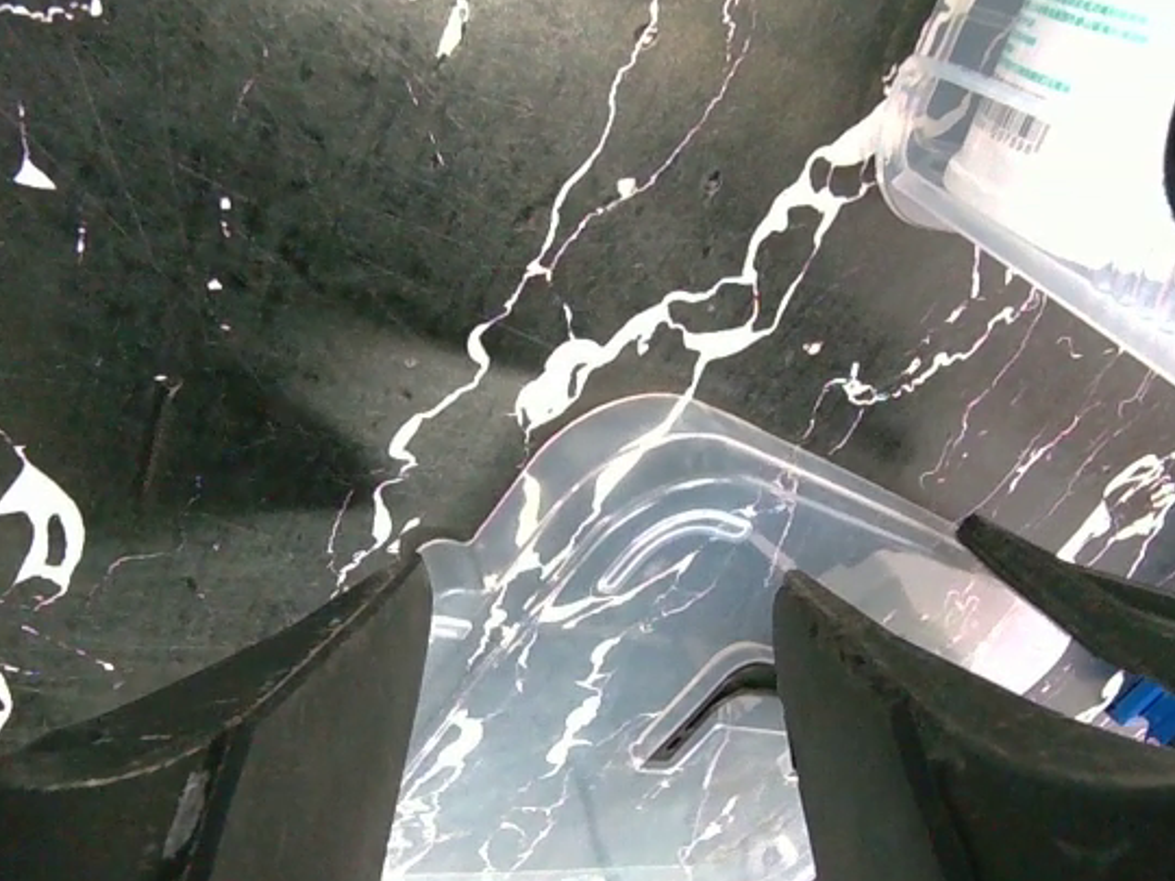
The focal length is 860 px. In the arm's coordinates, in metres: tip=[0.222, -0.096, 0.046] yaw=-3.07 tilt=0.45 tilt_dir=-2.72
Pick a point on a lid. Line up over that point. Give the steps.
Lid: at (601, 782)
Going straight down, the gripper lands at: (534, 473)
Gap right in the picture ≈ 0.015 m
Gap up in the picture ≈ -0.131 m
Picture right, in the arm's axes = (cos(yaw), sin(yaw)) = (cos(-3.07), sin(-3.07)) = (-0.997, -0.072)
Picture up, in the arm's axes = (-sin(yaw), cos(yaw)) = (0.072, -0.997)
Move = gap right × picture right + gap up × picture up = 0.015 × (-0.997, -0.072) + (-0.131) × (0.072, -0.997) = (-0.024, 0.130) m
Target = tip + move = (0.222, -0.096) + (-0.024, 0.130) = (0.198, 0.034) m
Distance to move = √((-0.024)² + 0.130²) = 0.132 m
Lined up before moving (within 0.02 m)? 0.132 ≥ 0.02, so no
